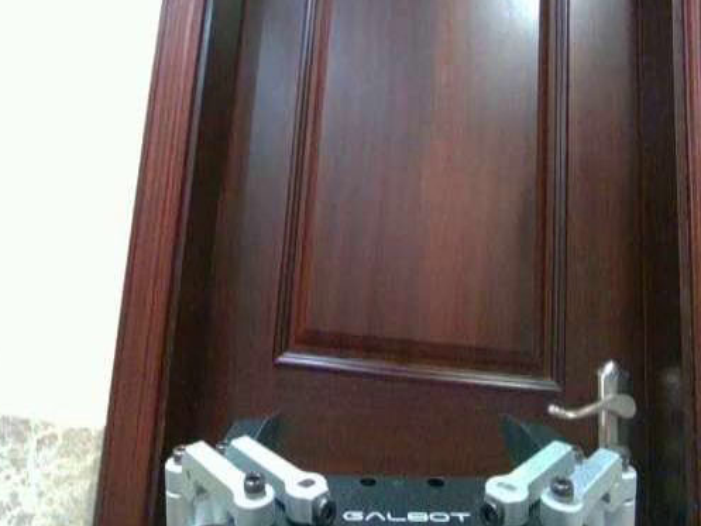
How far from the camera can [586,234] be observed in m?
0.708

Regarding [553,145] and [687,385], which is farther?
[553,145]

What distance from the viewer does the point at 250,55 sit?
83.6 cm

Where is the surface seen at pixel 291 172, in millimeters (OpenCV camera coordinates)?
(-101, -116, 792)

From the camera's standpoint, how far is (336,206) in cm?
77.2

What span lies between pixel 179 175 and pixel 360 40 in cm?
35.9

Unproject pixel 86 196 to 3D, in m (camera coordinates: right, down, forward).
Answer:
(-0.403, -0.076, 0.716)

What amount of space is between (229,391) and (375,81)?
46.3 centimetres

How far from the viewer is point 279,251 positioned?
0.771 m

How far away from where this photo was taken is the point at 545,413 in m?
0.668

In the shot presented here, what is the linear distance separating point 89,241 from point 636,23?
91.3 cm

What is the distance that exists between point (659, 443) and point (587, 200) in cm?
28.7

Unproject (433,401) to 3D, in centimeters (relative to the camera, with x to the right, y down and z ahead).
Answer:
(12.8, 15.9, 69.7)

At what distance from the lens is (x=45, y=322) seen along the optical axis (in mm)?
691

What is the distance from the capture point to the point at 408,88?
789 mm

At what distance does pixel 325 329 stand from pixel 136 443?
294mm

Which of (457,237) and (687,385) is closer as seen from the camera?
(687,385)

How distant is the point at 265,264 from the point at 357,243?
15.5 centimetres

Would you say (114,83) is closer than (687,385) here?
No

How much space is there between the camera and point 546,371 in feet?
2.244

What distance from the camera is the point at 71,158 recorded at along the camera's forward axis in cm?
73.0
